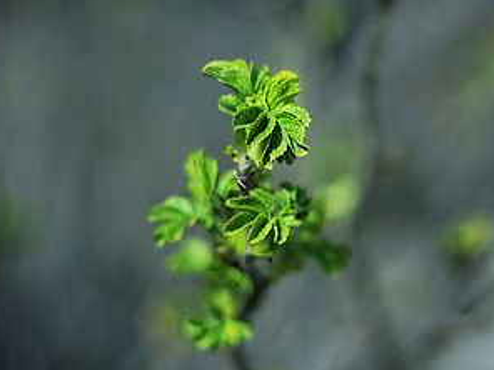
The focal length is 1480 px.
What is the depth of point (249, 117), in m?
0.352
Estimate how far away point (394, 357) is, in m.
0.560
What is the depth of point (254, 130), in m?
0.351
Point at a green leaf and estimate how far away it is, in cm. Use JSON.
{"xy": [266, 215], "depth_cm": 35.8}
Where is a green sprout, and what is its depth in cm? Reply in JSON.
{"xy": [246, 207], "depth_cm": 35.6}
